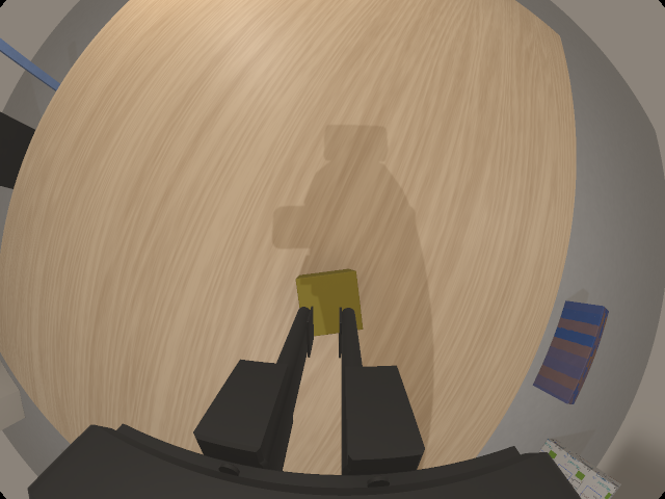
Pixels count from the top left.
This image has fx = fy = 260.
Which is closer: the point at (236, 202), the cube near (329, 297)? the cube near (329, 297)
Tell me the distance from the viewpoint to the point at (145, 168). 25.0 cm
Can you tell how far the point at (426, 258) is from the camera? 26.7 cm
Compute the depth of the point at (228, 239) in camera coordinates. 25.4 cm
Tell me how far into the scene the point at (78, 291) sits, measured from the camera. 23.5 cm
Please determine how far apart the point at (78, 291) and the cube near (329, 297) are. 36.7 cm
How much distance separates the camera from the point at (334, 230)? 26.2 cm
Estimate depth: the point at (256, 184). 25.8 cm
